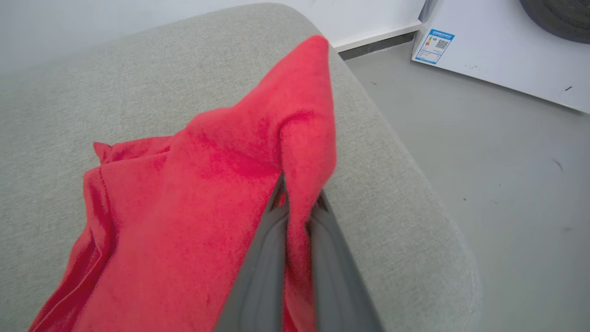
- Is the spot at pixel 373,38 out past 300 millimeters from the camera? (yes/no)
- yes
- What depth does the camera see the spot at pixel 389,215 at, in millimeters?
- 180 millimeters
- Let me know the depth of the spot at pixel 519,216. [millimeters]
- 526 millimeters
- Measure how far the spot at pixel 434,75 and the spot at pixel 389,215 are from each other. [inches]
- 29.9 inches
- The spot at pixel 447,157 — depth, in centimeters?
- 60.6 centimeters
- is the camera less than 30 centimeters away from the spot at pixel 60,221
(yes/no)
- yes
